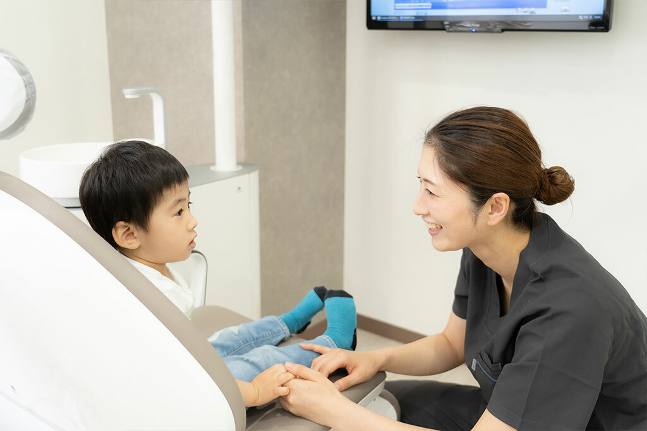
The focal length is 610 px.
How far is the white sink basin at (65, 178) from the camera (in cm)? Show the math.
Endpoints: (18, 157), (97, 157)
Physical size ~ 18.6 cm
Size in the image = 97 - 18 = 79 px
Distance = focal length * physical size / size in the image = 610 * 18.6 / 79 = 143.6 cm
